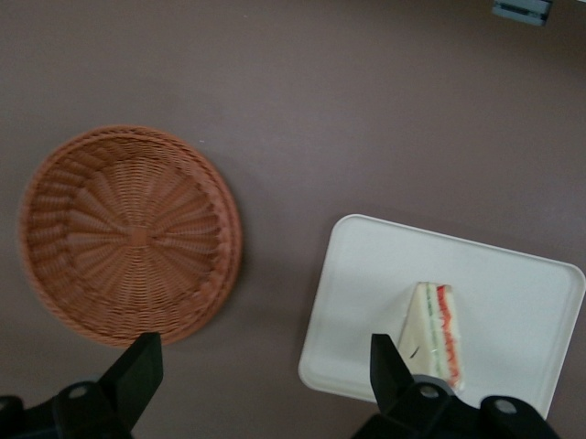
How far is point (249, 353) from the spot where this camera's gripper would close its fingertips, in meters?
0.391

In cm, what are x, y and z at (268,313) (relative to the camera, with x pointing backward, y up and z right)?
(-51.9, -13.0, -3.9)

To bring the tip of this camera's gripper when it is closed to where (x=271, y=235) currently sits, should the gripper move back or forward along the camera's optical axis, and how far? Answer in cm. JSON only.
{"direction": "forward", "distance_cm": 34.7}

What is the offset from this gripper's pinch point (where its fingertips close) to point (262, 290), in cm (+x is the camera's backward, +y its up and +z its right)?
(-35.3, -4.4, -3.6)

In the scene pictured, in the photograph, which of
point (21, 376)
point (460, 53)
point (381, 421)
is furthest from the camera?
point (21, 376)

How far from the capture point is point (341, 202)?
507 millimetres

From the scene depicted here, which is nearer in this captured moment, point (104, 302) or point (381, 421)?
point (381, 421)

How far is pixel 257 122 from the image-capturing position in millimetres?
499

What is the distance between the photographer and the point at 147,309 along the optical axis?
508mm

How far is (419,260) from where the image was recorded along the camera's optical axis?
0.512 meters

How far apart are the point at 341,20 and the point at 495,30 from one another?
0.698ft

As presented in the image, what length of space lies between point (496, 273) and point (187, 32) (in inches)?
21.91

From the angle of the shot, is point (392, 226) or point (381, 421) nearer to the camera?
point (381, 421)

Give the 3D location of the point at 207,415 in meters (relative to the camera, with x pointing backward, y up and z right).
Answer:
(-0.532, -0.288, -0.133)

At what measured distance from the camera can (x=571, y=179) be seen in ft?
1.650

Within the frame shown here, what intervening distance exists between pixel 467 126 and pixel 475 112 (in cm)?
2.3

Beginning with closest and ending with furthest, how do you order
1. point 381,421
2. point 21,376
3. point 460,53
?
point 381,421 → point 460,53 → point 21,376

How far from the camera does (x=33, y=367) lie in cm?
52.7

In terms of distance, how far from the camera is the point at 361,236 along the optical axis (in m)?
0.509

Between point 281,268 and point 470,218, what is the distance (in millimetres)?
281

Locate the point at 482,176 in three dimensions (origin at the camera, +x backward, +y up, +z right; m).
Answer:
(-0.503, 0.069, 0.266)

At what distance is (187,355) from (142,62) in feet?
1.394

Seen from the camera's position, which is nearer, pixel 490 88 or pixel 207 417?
pixel 490 88

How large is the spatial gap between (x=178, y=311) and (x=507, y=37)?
0.595 m

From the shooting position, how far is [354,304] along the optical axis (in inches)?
20.35

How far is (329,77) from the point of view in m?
0.493

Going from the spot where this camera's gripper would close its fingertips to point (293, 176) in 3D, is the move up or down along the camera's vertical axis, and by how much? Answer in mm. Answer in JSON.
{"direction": "up", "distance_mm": 120}
